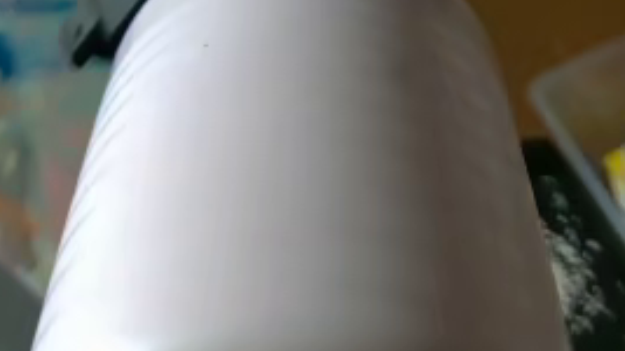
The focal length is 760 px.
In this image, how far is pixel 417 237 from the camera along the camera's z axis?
7.1 cm

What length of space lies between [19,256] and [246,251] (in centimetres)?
113.9

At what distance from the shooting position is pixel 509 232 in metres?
0.079

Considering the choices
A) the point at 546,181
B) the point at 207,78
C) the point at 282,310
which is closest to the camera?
the point at 282,310

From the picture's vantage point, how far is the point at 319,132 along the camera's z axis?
7.8cm

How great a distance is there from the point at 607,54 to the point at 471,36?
595 mm

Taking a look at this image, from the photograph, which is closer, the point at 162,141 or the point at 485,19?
the point at 162,141

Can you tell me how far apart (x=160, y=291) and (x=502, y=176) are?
0.134ft

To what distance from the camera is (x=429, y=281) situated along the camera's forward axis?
0.068 metres

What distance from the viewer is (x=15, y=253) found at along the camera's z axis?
3.651 ft

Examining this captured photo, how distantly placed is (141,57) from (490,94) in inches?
1.77

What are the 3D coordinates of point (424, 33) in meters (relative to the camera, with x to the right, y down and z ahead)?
(0.014, -0.018, 0.095)

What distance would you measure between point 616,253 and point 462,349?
0.589m

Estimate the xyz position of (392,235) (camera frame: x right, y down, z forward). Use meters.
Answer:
(0.007, 0.005, 0.070)

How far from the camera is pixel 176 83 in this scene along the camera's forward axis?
8.8 centimetres

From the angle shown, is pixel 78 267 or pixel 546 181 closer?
pixel 78 267

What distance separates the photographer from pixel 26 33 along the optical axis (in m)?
0.953

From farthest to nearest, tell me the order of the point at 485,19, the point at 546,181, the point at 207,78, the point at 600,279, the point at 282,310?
the point at 485,19 > the point at 546,181 > the point at 600,279 > the point at 207,78 > the point at 282,310

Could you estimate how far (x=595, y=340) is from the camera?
0.559m

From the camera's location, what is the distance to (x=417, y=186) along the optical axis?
7.5 centimetres

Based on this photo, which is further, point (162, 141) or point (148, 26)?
point (148, 26)

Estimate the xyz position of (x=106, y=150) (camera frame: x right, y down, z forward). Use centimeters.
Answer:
(-2.4, -0.3, 8.8)
